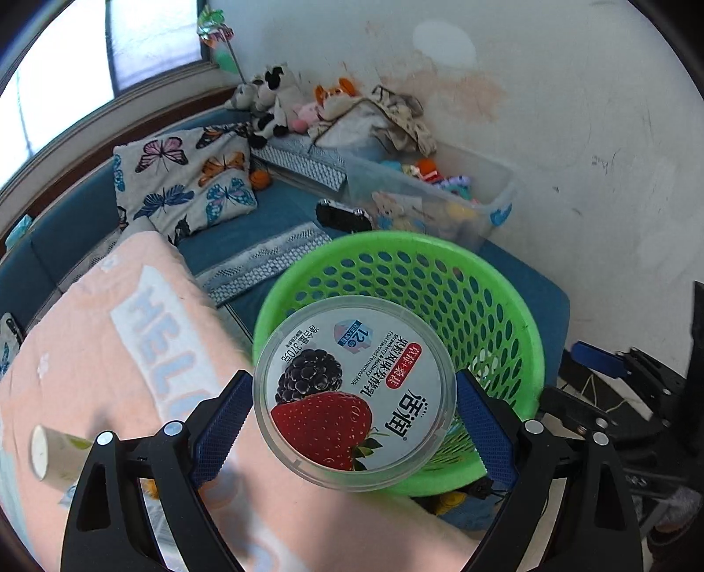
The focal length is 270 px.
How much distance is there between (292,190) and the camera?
0.996m

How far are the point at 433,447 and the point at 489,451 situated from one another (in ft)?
0.081

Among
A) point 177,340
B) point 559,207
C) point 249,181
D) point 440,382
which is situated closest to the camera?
point 440,382

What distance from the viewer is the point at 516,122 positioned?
50.5 centimetres

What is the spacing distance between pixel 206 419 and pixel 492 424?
3.70 inches

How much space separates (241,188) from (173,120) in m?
0.677

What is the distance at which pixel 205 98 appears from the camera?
96.6 centimetres

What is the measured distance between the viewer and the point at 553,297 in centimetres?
64.8

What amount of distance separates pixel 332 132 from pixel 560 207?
74.7cm

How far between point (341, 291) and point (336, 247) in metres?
0.065

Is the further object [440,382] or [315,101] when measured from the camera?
[315,101]

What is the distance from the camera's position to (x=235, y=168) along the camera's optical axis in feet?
3.016

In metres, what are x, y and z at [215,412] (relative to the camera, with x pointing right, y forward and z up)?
(-0.046, 0.078, -0.038)

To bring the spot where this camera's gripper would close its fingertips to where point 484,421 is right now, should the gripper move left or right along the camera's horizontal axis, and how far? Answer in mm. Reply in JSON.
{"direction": "right", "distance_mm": 47}

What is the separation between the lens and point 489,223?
0.565 meters

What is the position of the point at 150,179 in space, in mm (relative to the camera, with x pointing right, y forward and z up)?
(-738, 719, 440)

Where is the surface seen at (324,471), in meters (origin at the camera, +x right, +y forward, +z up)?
(-0.010, 0.086, -0.064)

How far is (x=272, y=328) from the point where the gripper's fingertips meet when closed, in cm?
12.3

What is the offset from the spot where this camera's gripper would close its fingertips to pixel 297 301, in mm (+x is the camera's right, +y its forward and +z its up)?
(-55, 146, 33)

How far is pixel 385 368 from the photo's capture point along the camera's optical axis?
10.8 centimetres

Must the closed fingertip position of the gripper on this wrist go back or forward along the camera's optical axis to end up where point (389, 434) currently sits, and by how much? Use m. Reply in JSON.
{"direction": "back", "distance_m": 0.037}

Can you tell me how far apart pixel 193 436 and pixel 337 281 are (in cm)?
26.6

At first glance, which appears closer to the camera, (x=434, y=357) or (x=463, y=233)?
(x=434, y=357)

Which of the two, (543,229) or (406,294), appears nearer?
(406,294)

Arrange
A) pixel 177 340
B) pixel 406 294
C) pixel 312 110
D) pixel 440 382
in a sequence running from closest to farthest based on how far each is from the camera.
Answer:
1. pixel 440 382
2. pixel 177 340
3. pixel 406 294
4. pixel 312 110

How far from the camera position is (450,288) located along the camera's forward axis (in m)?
0.325

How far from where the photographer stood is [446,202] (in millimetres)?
531
